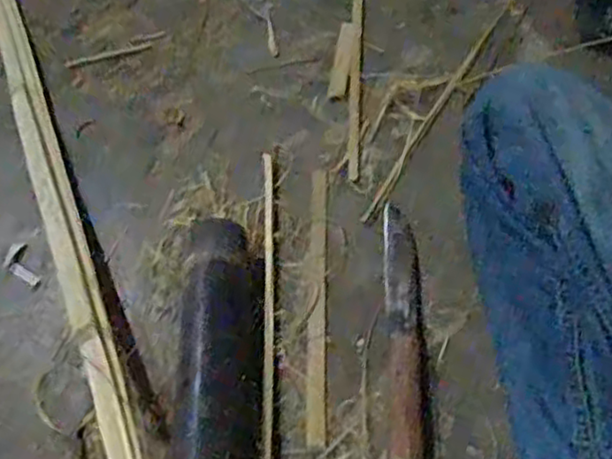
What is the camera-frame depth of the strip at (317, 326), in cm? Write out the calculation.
Edges: (315, 170), (315, 450)
Real size parallel to the image plane ≈ 31.1 cm
Size in pixels = 450 − 170 = 280 px
Focal length ≈ 700 px
Distance from the camera = focal length × real size ÷ size in pixels = 700 × 31.1 ÷ 280 = 77.8 cm
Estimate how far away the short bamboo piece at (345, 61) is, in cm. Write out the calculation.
Edges: (352, 22), (333, 100)
Real size parallel to the image plane ≈ 10.8 cm
Size in pixels = √((352 − 333)² + (100 − 22)²) = 80 px
Distance from the camera = focal length × real size ÷ size in pixels = 700 × 10.8 ÷ 80 = 94.5 cm
